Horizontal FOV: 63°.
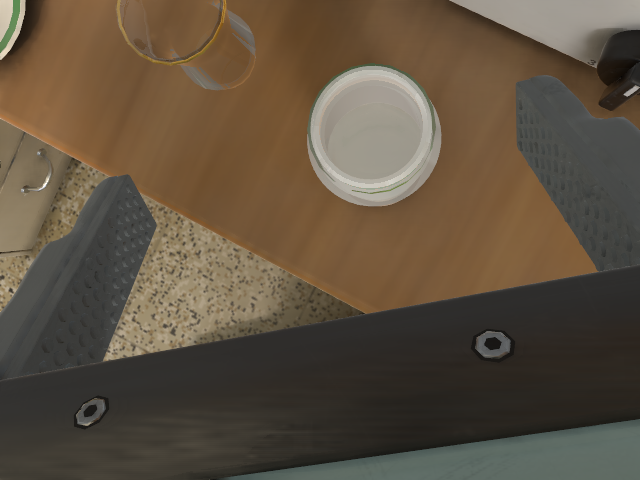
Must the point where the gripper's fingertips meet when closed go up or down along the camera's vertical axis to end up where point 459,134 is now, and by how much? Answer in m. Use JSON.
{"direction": "up", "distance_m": 0.038}

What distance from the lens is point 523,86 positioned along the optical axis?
13.3 centimetres

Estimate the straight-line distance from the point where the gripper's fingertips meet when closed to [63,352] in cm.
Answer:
8.3

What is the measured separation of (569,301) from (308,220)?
0.847 ft

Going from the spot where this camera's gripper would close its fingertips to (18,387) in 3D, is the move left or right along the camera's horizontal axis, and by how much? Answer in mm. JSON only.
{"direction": "left", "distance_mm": 43}

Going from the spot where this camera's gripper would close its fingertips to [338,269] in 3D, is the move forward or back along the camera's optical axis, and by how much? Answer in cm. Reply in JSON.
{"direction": "forward", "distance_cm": 16.4}

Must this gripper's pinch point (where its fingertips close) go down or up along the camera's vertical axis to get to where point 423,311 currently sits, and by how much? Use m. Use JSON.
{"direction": "down", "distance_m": 0.032}

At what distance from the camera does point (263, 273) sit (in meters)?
1.23

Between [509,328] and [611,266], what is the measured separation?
51 mm

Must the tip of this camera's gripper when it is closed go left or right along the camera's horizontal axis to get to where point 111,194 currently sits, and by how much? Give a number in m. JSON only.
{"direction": "left", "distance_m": 0.058}

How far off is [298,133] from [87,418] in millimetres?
264

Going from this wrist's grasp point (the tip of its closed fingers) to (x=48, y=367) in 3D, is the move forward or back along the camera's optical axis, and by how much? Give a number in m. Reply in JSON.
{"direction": "back", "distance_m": 0.048}

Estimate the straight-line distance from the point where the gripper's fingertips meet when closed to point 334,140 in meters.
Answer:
0.11

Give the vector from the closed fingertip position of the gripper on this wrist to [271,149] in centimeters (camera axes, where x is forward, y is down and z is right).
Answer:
(16.6, -3.2, -3.0)

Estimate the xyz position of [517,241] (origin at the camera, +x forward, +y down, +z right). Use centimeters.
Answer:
(30.0, 0.1, 11.5)

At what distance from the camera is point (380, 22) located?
0.30 meters

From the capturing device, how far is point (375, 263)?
312mm

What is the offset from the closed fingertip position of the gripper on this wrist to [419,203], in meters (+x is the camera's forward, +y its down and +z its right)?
(0.155, 0.002, 0.059)

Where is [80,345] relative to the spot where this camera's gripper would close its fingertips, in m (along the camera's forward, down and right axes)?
(-0.036, 0.047, -0.053)

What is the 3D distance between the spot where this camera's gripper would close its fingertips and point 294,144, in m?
0.17
